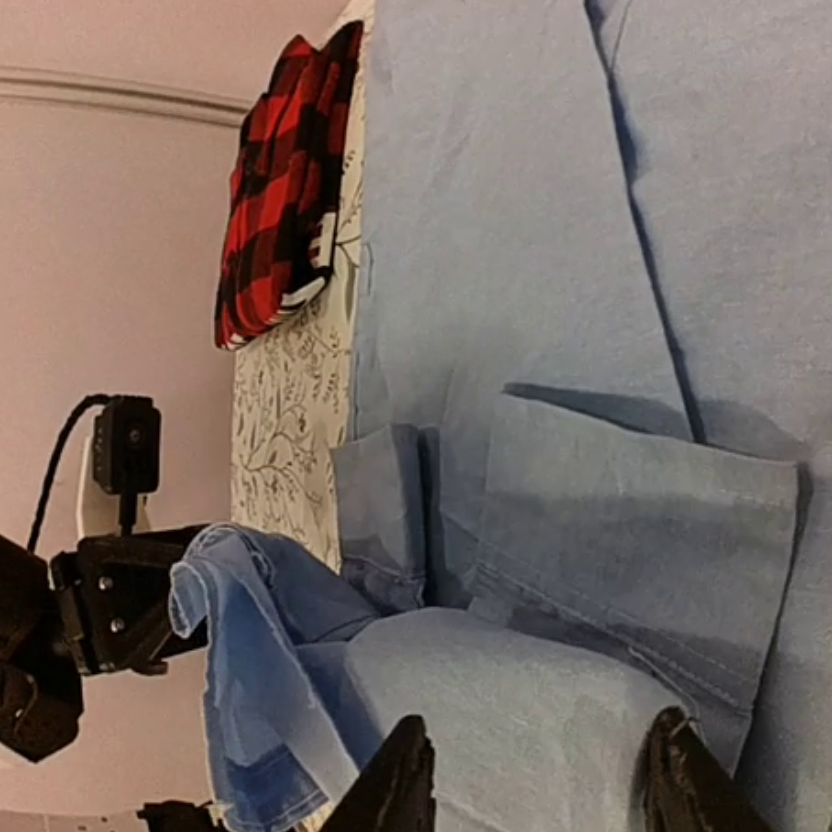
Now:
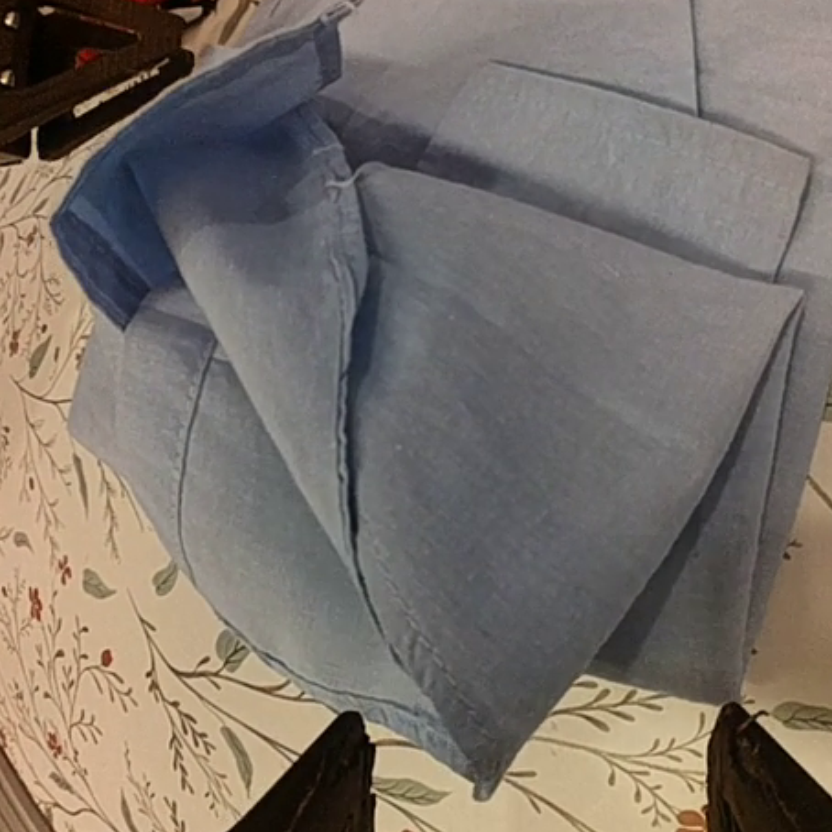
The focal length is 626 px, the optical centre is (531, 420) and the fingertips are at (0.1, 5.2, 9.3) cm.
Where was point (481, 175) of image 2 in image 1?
[528, 509]
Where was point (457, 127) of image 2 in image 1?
[500, 464]
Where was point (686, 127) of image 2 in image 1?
[671, 450]
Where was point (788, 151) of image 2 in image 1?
[770, 458]
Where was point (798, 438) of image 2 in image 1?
[823, 744]
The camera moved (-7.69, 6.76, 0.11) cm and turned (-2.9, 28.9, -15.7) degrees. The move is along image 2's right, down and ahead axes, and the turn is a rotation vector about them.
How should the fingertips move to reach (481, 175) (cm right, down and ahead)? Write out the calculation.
Same point in image 1: (528, 509)
Lens distortion: small
Corrected for the turn = (528, 509) rotated by (2.9, -28.9, 15.7) degrees = (162, 435)
Shift in x = 162 - 481 = -319 px
Pixels from centre = 162 - 531 = -369 px
Depth = (focal length * move right - pixels from centre * move ahead) / shift = (626 * (-7.69) - (-369) * 0.11) / (-319) = (-4813.94 - (-40.59)) / (-319) = -4773.35 / (-319) = 15.0 cm
Right of the camera: about -1.3 cm
Down from the camera: about -6.2 cm
From the fingertips = (right, down, depth) - fingertips = (-1.3, -6.2, 15.0) - (0.1, 5.2, 9.3) = (-1.4, -11.4, 5.7) cm
Would the fingertips close on that exact spot? no
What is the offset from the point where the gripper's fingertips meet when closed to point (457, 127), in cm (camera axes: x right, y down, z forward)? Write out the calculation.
Same point in image 1: (500, 464)
Lens distortion: significant, but it mostly cancels in the depth
Corrected for the turn = (500, 464) rotated by (2.9, -28.9, 15.7) degrees = (140, 376)
Shift in x = 140 - 457 = -317 px
Pixels from centre = 140 - 531 = -391 px
Depth = (focal length * move right - pixels from centre * move ahead) / shift = (626 * (-7.69) - (-391) * 0.11) / (-317) = (-4813.94 - (-43.01)) / (-317) = -4770.93 / (-317) = 15.1 cm
Right of the camera: about -1.9 cm
Down from the camera: about -7.7 cm
From the fingertips = (right, down, depth) - fingertips = (-1.9, -7.7, 15.1) - (0.1, 5.2, 9.3) = (-2.0, -12.9, 5.8) cm
Would the fingertips close on that exact spot? no
